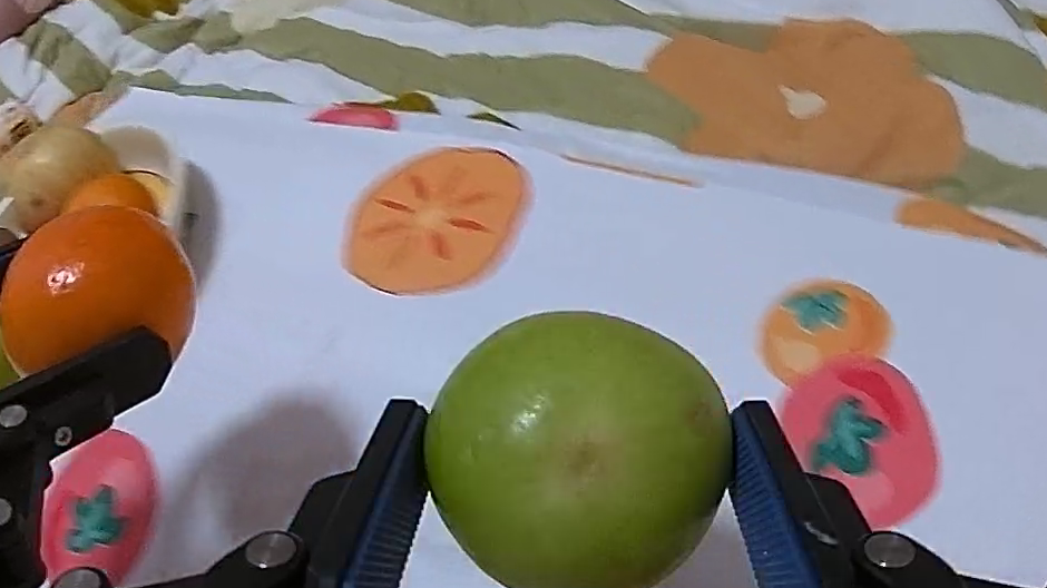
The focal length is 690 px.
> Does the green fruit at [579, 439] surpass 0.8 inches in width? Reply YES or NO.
YES
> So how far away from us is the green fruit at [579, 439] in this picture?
3.8 inches
